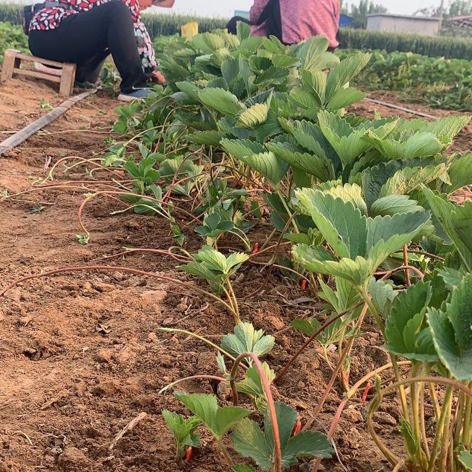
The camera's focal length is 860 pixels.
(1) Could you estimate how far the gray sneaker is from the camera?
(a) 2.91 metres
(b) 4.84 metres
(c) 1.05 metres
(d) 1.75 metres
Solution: (b)
